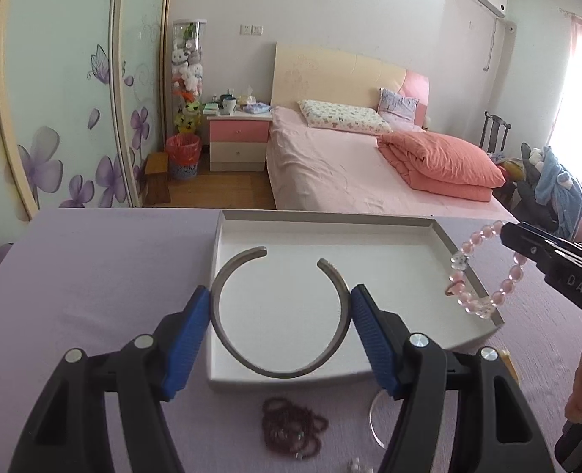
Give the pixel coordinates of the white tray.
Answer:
[418,222]

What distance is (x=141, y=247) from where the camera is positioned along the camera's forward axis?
0.285m

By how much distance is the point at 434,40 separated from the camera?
5.469 ft

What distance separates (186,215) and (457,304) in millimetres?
391

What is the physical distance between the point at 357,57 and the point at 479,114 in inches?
71.30

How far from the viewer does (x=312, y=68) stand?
1734 millimetres

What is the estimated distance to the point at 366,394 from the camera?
19.4 centimetres

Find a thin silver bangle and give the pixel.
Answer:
(375, 419)

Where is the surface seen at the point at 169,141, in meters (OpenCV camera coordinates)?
(-0.869, -0.678, 1.634)

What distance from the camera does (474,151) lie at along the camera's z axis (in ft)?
3.908

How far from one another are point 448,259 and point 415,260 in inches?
2.26

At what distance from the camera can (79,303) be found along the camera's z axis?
207mm

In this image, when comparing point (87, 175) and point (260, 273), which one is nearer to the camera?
point (260, 273)

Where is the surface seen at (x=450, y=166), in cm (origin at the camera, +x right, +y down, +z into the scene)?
(81.4, -34.4, 110.5)

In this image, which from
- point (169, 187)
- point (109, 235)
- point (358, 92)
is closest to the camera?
point (109, 235)

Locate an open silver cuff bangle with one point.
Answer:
[278,366]

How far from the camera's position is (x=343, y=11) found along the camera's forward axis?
4.845 ft

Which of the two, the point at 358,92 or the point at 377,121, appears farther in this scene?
the point at 358,92

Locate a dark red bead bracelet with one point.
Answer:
(293, 432)

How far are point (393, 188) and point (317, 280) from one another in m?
1.033

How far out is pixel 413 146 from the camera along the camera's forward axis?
1.196 metres

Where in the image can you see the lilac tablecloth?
(92, 267)
